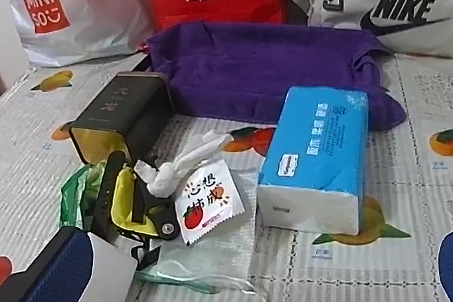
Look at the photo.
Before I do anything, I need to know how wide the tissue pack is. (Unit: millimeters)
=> A gripper closing on the tissue pack needs an opening of about 88 mm.
